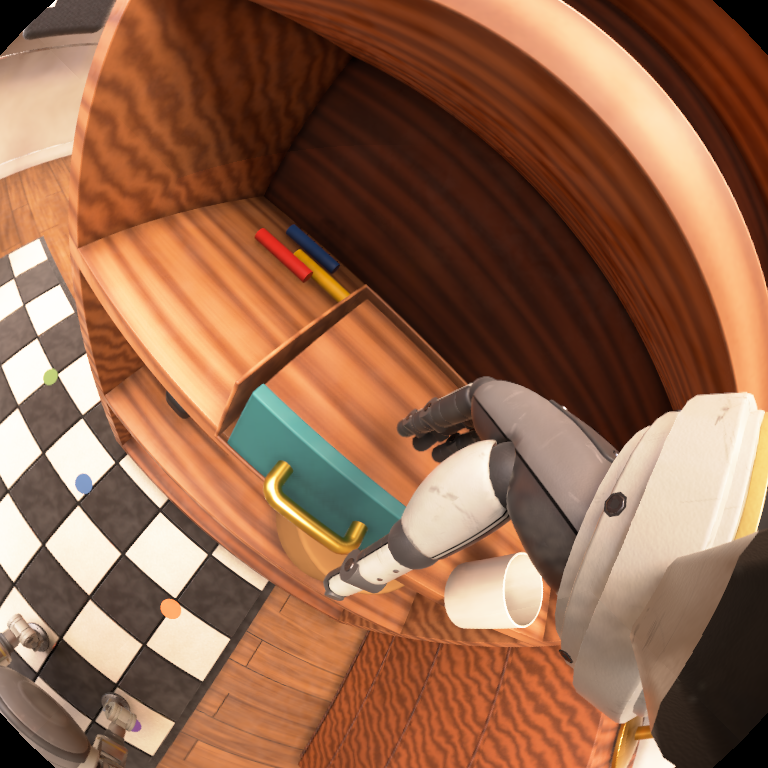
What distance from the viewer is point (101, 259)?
247 millimetres

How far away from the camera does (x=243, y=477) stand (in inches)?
25.20

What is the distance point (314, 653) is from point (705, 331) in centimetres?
131.2

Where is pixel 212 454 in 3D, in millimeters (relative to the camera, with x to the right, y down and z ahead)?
(-399, 164, 619)

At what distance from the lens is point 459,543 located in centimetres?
7.4

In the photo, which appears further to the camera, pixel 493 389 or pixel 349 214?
pixel 349 214

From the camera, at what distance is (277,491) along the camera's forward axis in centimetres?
21.8

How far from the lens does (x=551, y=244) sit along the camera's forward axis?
0.40 m

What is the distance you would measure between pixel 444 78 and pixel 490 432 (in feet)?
0.89

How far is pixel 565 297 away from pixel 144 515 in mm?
1254

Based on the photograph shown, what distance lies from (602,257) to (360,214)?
1.314ft

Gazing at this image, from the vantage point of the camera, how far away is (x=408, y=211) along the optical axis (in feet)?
1.50

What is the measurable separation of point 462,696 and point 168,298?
1037mm

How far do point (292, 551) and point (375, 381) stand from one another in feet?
1.53

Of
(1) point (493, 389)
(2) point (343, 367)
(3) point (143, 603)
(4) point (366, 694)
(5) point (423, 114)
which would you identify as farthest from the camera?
(4) point (366, 694)

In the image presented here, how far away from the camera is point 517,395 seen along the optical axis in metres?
0.09

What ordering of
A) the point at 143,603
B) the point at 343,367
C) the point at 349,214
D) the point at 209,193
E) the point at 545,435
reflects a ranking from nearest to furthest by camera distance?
the point at 545,435 < the point at 343,367 < the point at 209,193 < the point at 349,214 < the point at 143,603

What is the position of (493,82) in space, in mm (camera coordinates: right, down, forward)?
(59, -161, 98)

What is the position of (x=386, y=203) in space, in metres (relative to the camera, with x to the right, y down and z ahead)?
(0.004, -0.311, 0.461)

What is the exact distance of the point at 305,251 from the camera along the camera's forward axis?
1.668 feet

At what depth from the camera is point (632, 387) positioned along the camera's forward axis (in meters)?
0.46

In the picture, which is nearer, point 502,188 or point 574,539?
point 574,539

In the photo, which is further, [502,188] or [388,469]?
[502,188]
